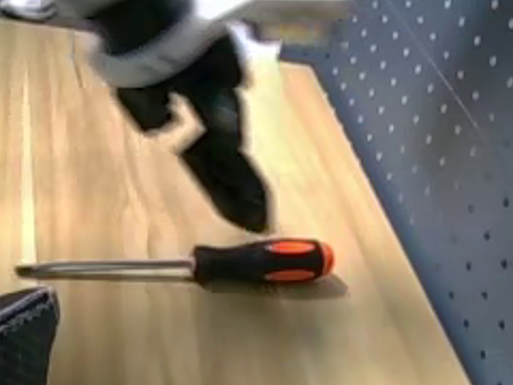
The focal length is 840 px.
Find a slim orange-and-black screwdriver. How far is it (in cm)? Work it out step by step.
Position in the image: (283, 259)
Edge pixels: (22, 276), (332, 258)
Apparent span = √((332 − 22)² + (276 − 258)²) = 311 px
True span ≈ 17.3 cm
Depth = focal length × true span / apparent span = 840 × 17.3 / 311 = 46.7 cm
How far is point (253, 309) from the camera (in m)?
0.478
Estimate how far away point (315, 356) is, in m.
0.464
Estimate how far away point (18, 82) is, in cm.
58.9
